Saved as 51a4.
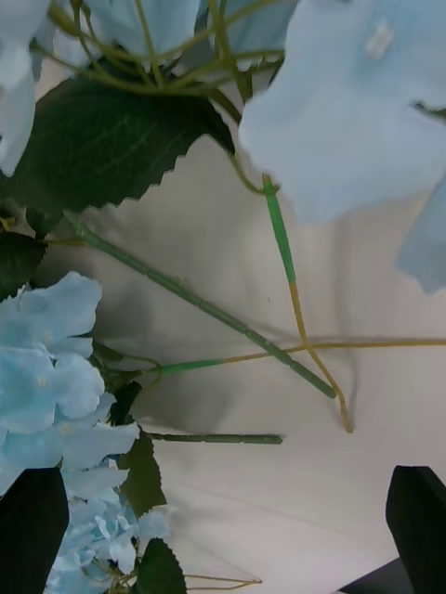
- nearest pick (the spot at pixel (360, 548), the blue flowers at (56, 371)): blue flowers at (56, 371)
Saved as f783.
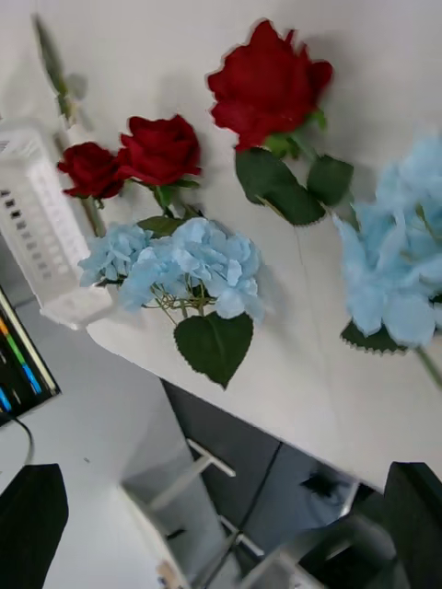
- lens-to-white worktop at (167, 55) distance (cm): 35
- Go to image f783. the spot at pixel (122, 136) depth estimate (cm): 37
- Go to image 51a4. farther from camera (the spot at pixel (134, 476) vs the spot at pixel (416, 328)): spot at pixel (134, 476)
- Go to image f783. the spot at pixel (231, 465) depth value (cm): 282
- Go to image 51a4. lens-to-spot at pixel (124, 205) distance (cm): 19
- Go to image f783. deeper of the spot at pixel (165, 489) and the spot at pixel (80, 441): spot at pixel (165, 489)
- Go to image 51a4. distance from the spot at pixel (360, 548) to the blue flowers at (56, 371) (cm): 38
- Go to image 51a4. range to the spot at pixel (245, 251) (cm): 19
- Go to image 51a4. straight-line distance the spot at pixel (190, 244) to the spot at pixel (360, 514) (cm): 30
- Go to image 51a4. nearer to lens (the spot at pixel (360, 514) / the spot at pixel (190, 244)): spot at pixel (190, 244)
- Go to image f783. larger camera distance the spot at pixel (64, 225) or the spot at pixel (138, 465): spot at pixel (138, 465)
